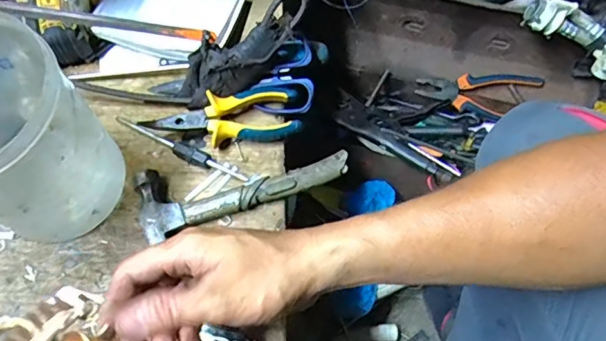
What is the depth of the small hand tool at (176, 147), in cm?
51.3
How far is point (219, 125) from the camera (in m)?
0.498
